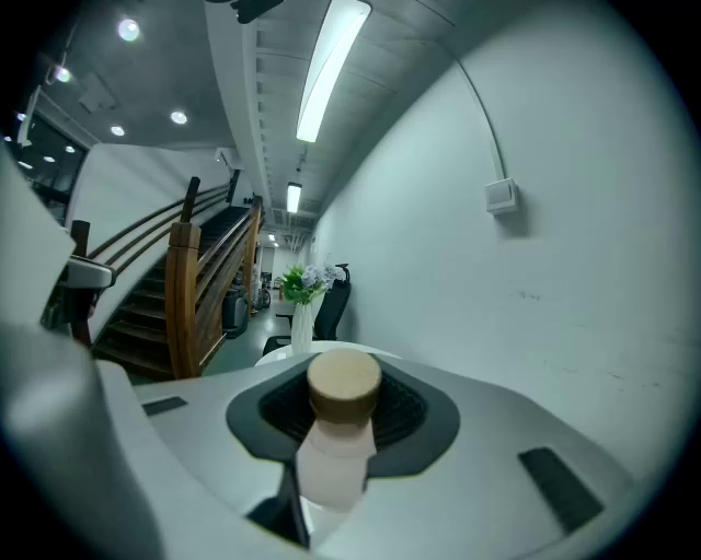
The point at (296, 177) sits 241 cm from the camera.
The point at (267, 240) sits 382 cm from the camera.
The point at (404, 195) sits 81 cm from the camera.
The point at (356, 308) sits 127 cm from the camera.
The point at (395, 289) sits 83 cm from the camera.
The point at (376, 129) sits 117 cm from the camera.
